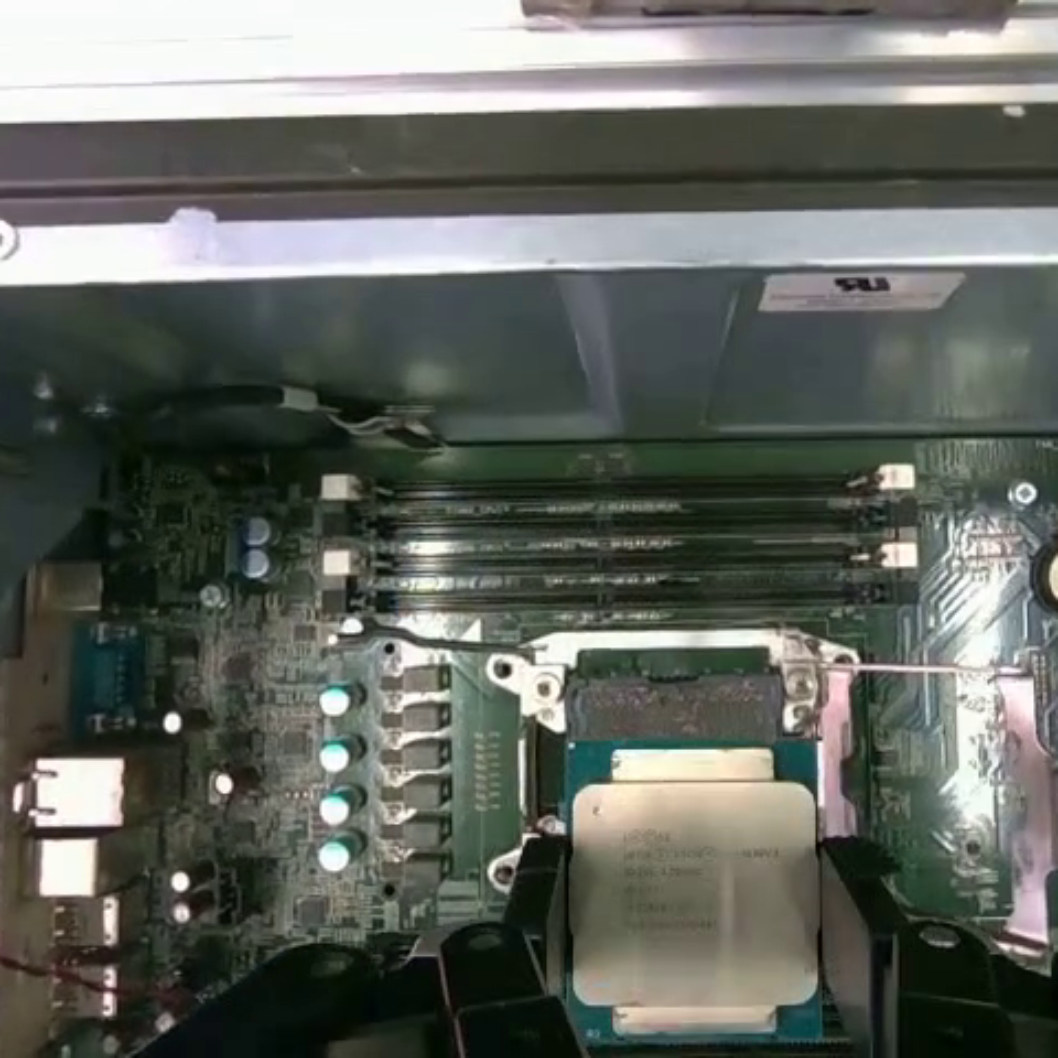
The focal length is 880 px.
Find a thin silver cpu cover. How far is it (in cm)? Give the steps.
Location: (693, 887)
Edges: (693, 783), (693, 1006)
Apparent span = 1006 − 783 = 223 px
Physical span ≈ 3.8 cm
Depth = focal length × physical span ÷ apparent span = 880 × 3.8 ÷ 223 = 15.0 cm
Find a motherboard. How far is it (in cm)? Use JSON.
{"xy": [364, 671], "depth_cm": 24.4}
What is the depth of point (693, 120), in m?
0.099
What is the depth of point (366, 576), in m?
0.234
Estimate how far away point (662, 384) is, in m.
0.191
